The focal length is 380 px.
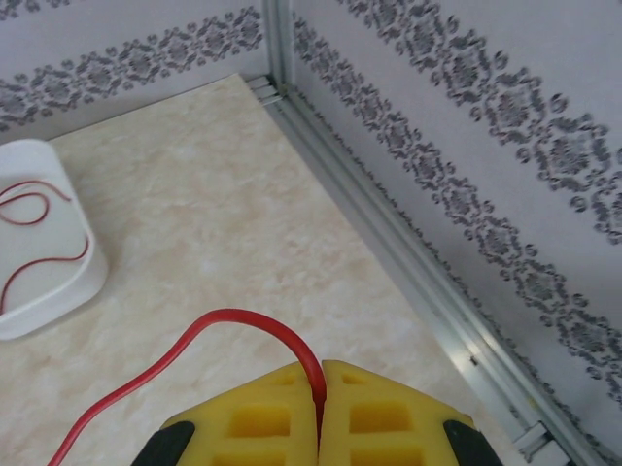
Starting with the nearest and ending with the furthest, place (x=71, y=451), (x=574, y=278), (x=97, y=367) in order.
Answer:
(x=574, y=278), (x=71, y=451), (x=97, y=367)

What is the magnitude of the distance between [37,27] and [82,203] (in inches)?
8.73

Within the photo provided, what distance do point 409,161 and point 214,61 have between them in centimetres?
37.0

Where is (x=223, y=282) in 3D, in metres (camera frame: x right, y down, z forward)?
(-0.105, 0.055, 0.457)

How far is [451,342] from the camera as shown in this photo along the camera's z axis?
0.44 meters

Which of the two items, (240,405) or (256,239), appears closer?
(240,405)

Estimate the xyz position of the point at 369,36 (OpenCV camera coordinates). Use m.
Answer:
(0.068, -0.233, 0.441)

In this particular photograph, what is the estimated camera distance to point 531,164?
0.32m

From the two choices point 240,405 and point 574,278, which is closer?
point 240,405

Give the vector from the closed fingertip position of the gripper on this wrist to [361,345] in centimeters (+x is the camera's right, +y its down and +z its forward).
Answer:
(5.4, 8.3, 32.6)

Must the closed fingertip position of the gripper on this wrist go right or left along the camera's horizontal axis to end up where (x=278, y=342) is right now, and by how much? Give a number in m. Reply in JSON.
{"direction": "left", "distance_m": 0.037}

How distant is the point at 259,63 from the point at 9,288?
19.79 inches

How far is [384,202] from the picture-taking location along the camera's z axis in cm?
55.5

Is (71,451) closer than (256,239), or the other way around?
(71,451)

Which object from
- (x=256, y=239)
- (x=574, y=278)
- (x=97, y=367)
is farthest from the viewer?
(x=256, y=239)

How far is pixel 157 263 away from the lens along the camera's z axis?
1.543ft

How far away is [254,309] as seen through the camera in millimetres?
440

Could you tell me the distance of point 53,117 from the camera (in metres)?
0.56

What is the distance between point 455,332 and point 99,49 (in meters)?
0.60

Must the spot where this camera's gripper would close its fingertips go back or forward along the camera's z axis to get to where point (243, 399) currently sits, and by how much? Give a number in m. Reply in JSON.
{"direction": "back", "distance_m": 0.022}

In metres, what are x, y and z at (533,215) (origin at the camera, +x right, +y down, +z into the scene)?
(0.200, -0.020, 0.343)

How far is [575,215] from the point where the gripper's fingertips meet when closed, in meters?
0.30

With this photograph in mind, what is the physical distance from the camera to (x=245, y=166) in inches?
21.67

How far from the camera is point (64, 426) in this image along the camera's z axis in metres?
0.38

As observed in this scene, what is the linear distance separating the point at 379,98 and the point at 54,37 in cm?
42.5

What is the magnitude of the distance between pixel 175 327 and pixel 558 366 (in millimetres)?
414

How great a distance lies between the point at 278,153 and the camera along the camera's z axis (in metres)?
0.56
